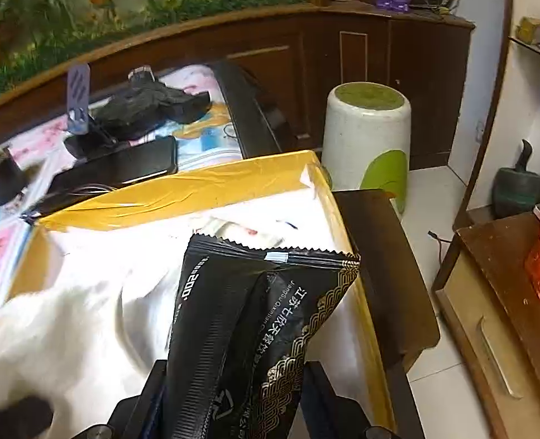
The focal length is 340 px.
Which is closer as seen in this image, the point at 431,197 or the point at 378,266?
the point at 378,266

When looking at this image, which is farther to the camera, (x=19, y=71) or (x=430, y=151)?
(x=430, y=151)

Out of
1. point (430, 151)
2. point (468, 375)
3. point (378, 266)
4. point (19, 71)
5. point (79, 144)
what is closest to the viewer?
point (79, 144)

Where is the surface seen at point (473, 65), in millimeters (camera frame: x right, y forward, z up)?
(860, 1158, 685)

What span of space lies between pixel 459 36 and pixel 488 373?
47.68 inches

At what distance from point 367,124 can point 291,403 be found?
99.6 cm

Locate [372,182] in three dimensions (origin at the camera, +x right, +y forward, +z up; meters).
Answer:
(0.347, 1.126, 0.131)

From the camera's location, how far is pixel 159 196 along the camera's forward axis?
25.5cm

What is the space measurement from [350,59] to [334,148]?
0.41m

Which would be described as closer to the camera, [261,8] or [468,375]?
[468,375]

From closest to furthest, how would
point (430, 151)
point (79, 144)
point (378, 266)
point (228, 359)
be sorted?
point (228, 359) < point (79, 144) < point (378, 266) < point (430, 151)

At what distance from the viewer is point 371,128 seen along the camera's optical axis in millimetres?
996

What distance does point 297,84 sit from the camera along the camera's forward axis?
1.31 metres

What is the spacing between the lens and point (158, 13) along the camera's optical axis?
106.2 centimetres

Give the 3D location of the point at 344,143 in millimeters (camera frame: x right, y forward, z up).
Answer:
(240, 1076, 250)

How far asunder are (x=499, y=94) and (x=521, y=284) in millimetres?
563

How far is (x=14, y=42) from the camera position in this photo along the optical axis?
94.1 cm

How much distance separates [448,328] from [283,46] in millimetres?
1135

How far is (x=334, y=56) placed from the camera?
1.24 m

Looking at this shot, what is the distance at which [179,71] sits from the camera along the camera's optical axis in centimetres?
54.5

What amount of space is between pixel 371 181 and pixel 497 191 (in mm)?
477

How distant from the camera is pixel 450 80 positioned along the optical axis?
4.044 ft

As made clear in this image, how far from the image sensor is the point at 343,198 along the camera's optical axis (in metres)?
0.73
